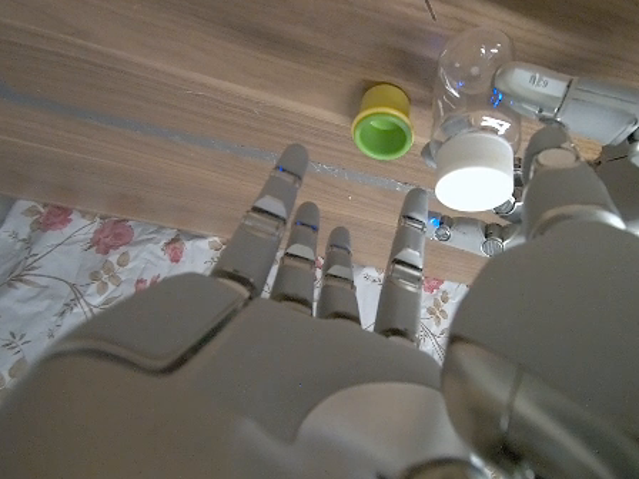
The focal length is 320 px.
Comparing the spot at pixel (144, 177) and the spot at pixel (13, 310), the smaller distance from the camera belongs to the spot at pixel (144, 177).
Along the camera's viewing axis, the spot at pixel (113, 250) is 60.1 cm out.
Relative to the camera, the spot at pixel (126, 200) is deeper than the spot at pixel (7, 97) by 15.7 cm.
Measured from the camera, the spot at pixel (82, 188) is 53.3 cm away.
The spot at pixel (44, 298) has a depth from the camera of 56.3 cm.
